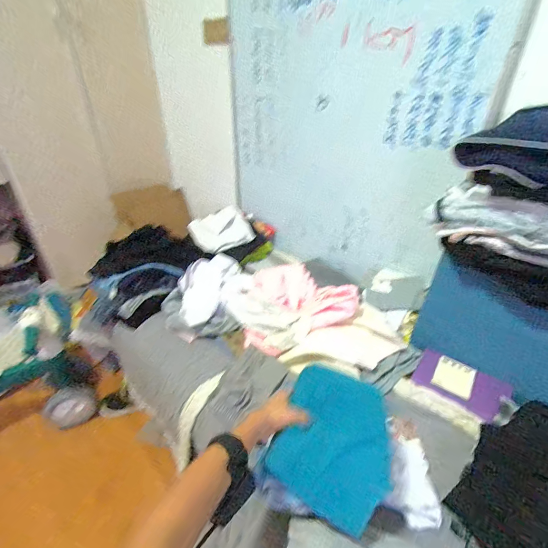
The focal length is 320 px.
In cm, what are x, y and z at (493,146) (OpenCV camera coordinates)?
(40.8, -23.7, 59.1)

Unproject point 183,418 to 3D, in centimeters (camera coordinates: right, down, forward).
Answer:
(-21.8, 34.9, 76.7)

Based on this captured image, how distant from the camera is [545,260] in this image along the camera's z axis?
1.934 feet

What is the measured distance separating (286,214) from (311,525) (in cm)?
106.5

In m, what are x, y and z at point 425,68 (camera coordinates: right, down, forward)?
(0.370, -0.503, 0.775)

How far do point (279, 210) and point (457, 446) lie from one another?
3.300ft

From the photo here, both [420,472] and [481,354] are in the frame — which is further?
[481,354]

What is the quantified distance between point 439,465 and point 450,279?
413mm

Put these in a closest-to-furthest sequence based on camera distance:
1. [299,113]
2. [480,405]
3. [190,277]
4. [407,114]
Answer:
[480,405], [407,114], [190,277], [299,113]

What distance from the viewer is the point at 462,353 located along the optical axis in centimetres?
77.9

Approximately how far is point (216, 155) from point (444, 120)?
139.9 cm

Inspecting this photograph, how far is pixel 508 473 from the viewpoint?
0.561 metres

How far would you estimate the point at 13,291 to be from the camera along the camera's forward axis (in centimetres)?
188.8

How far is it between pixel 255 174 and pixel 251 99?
280 millimetres

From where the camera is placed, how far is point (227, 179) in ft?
6.569

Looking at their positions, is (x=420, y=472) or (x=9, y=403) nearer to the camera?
(x=420, y=472)

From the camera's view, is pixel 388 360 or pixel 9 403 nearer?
pixel 388 360

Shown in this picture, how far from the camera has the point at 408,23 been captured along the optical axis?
2.523ft

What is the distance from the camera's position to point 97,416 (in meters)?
1.163

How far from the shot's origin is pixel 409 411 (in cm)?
67.8

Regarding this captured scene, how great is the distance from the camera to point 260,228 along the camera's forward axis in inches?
52.42

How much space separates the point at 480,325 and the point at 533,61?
1.905 feet

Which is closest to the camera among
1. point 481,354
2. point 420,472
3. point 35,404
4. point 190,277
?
point 420,472
